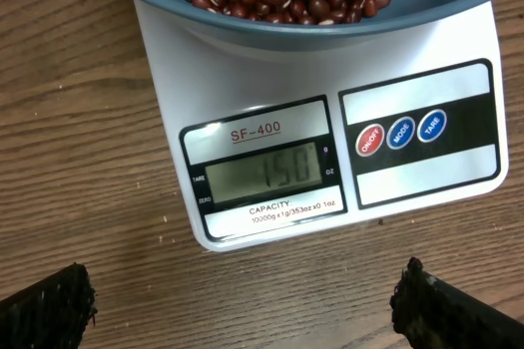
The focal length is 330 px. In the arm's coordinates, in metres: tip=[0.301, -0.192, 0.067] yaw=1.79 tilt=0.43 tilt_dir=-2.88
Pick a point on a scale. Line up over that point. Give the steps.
Scale: pixel (345, 135)
Spot straight below the gripper: (251, 237)
Offset right in the image ≈ 0.043 m
Offset up in the image ≈ 0.049 m
Image right, in the arm's axes = (cos(yaw), sin(yaw)) = (cos(1.79), sin(1.79)) = (-0.217, 0.976)
Image up, in the arm's axes = (-sin(yaw), cos(yaw)) = (-0.976, -0.217)
Move = offset right × image right + offset up × image up = 0.043 × (-0.217, 0.976) + 0.049 × (-0.976, -0.217) = (-0.057, 0.031) m
Target = tip + move = (0.301, -0.192) + (-0.057, 0.031) = (0.244, -0.161) m
Distance to move = √((-0.057)² + 0.031²) = 0.065 m
Lined up already (within 0.02 m)? 0.065 ≥ 0.02, so no
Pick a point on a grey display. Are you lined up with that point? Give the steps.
Grey display: pixel (283, 170)
Spot straight below the gripper: (251, 237)
Offset right in the image ≈ 0.015 m
Offset up in the image ≈ 0.032 m
Image right, in the arm's axes = (cos(yaw), sin(yaw)) = (cos(1.79), sin(1.79)) = (-0.217, 0.976)
Image up, in the arm's axes = (-sin(yaw), cos(yaw)) = (-0.976, -0.217)
Move = offset right × image right + offset up × image up = 0.015 × (-0.217, 0.976) + 0.032 × (-0.976, -0.217) = (-0.034, 0.008) m
Target = tip + move = (0.301, -0.192) + (-0.034, 0.008) = (0.267, -0.184) m
Distance to move = √((-0.034)² + 0.008²) = 0.035 m
Lined up (within 0.02 m)? 0.035 ≥ 0.02, so no
